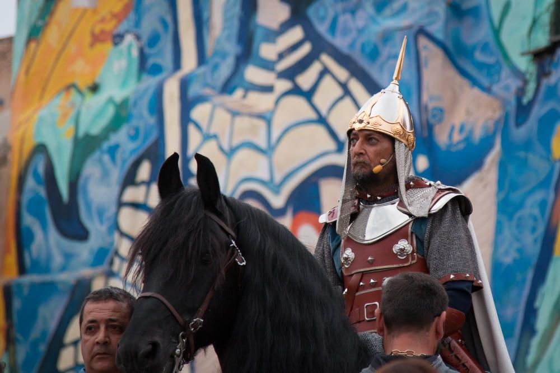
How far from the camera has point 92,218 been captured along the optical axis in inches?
834

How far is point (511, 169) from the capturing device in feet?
44.2

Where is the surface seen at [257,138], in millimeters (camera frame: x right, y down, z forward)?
(-221, -475, 17703)

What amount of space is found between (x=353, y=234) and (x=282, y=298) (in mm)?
1632

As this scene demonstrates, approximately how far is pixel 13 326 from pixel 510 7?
1068 centimetres

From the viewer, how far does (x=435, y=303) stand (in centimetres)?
617

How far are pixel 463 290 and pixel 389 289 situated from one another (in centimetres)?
121

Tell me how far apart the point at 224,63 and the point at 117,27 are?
3.36 meters

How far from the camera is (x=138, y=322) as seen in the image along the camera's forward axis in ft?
20.3

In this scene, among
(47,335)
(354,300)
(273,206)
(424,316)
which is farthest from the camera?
(47,335)

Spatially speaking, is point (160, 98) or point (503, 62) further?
point (160, 98)

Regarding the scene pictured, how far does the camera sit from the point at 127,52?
21453 millimetres

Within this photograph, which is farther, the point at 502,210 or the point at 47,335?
the point at 47,335

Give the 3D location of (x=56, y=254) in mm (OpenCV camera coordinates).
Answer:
(-2781, 849, 22047)

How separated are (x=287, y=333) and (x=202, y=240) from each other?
479mm

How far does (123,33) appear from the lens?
21.7 meters

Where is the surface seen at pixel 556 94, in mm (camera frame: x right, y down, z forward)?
(2029, -674, 13023)

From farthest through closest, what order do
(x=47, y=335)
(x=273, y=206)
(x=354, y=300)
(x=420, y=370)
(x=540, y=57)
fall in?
(x=47, y=335)
(x=273, y=206)
(x=540, y=57)
(x=354, y=300)
(x=420, y=370)

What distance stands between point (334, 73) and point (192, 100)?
3.26 m

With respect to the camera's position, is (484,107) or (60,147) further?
(60,147)

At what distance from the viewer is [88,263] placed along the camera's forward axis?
832 inches

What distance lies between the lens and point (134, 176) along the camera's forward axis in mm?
20250

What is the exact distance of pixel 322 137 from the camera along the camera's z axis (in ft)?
54.2
